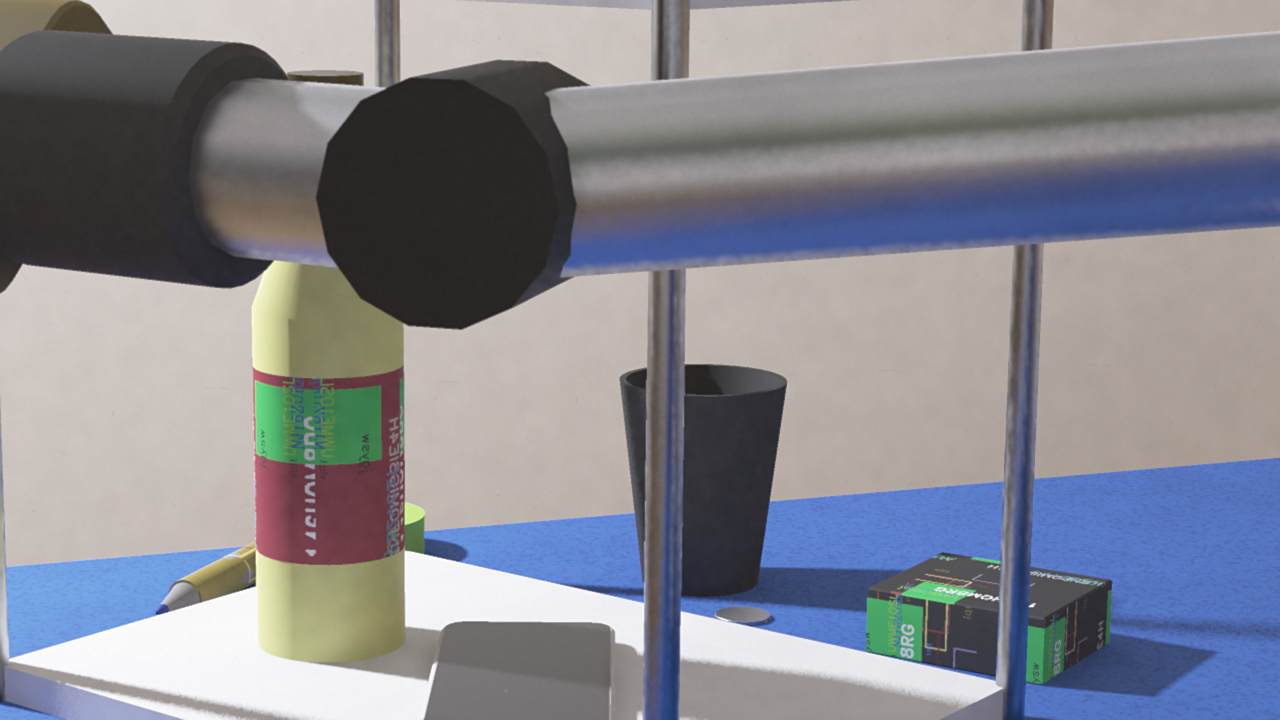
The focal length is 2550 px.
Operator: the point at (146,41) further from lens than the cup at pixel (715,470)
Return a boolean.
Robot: false
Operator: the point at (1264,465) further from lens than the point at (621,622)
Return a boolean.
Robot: true
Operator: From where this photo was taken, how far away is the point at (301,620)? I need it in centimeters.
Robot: around 100.8 centimetres
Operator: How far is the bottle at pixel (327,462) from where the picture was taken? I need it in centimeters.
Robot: around 99.5 centimetres
